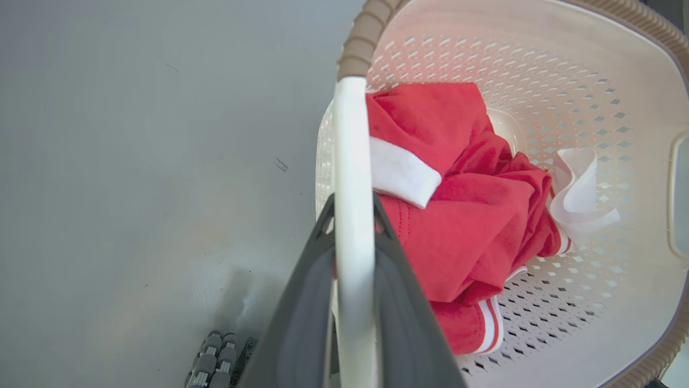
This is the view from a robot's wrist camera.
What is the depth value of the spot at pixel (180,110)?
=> around 14.8 in
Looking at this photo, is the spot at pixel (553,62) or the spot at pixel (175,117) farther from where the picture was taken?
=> the spot at pixel (175,117)
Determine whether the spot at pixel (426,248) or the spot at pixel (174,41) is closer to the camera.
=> the spot at pixel (426,248)
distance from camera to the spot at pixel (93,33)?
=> around 13.7 in
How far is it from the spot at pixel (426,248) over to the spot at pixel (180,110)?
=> around 15.6 in
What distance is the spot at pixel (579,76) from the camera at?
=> around 7.7 in
